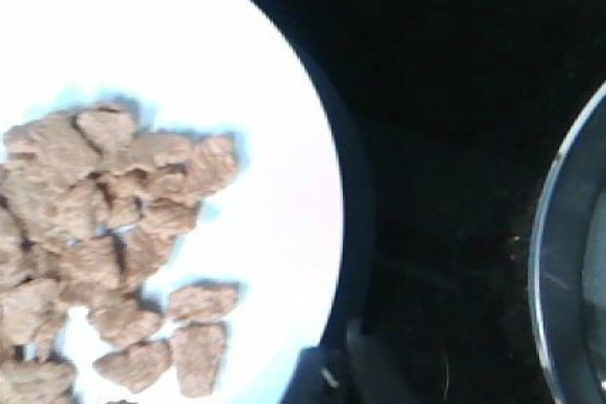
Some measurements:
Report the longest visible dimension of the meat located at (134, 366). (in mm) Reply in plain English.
Based on the photo, the length of the meat located at (134, 366) is estimated at 23 mm.
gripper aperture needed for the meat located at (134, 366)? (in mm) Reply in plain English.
From the image, the width of the meat located at (134, 366) is estimated at 14 mm.
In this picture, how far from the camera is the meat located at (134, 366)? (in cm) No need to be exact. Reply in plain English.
The camera is separated from the meat located at (134, 366) by 24 cm.
